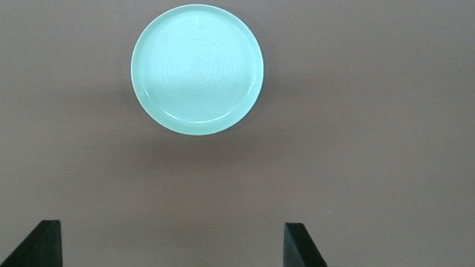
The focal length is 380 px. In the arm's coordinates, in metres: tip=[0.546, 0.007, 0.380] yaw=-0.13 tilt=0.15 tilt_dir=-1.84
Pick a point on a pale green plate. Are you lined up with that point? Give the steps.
Pale green plate: at (198, 64)
Where the gripper would land: (196, 68)
Gap right in the picture ≈ 0.003 m
Gap up in the picture ≈ 0.005 m
Picture right, in the arm's axes = (cos(yaw), sin(yaw)) = (cos(-0.13), sin(-0.13)) = (0.992, -0.130)
Picture up, in the arm's axes = (-sin(yaw), cos(yaw)) = (0.130, 0.992)
Move = gap right × picture right + gap up × picture up = 0.003 × (0.992, -0.130) + 0.005 × (0.130, 0.992) = (0.004, 0.005) m
Goal = tip + move = (0.546, 0.007) + (0.004, 0.005) = (0.550, 0.012) m
Distance to move = √(0.004² + 0.005²) = 0.006 m
Lined up (within 0.02 m)? 0.006 < 0.02, so yes
